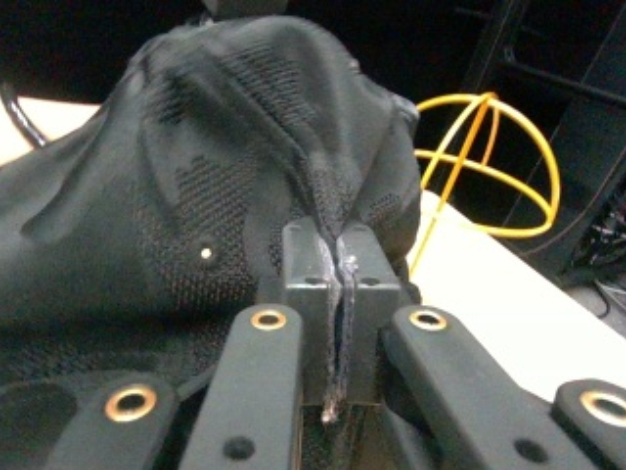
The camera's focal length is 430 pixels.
camera range to the cloth near 190,187	11.9 cm.
viewer distance to the surface at 110,251	11.2 cm.
sensor-to-surface at 505,53 distance	144.1 cm.
distance the cloth near 190,187 to the surface at 237,267	2.7 cm.
